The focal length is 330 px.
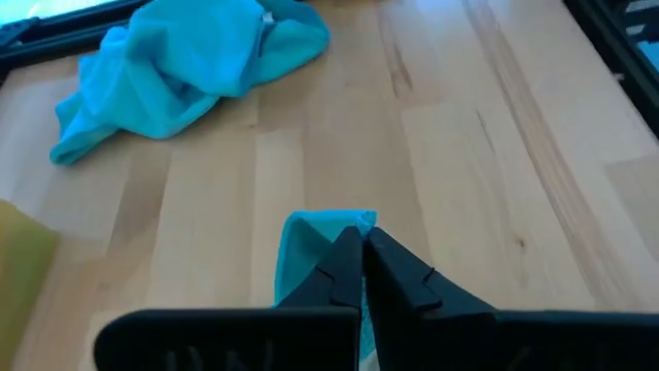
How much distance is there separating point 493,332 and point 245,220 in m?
0.273

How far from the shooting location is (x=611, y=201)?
24.2 centimetres

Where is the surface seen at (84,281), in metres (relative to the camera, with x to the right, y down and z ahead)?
(-0.220, 0.082, 0.293)

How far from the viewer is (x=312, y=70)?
1.201 feet

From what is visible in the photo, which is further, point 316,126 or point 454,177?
point 316,126

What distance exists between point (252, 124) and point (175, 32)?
113 millimetres

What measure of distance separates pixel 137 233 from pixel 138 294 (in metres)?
0.059

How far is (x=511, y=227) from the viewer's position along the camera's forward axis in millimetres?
247

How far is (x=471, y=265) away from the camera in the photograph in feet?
0.784

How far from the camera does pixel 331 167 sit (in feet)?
0.989

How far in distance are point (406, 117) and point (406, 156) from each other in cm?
4.3

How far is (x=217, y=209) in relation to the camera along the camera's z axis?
0.303 metres

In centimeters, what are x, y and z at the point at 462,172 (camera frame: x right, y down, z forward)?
(10.8, -1.3, 27.5)

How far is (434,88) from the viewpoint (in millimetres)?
323

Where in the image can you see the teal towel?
(324, 227)

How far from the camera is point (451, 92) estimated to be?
31.7 centimetres

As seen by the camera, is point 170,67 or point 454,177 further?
point 170,67

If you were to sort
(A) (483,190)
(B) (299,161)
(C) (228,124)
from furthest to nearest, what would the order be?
(C) (228,124), (B) (299,161), (A) (483,190)
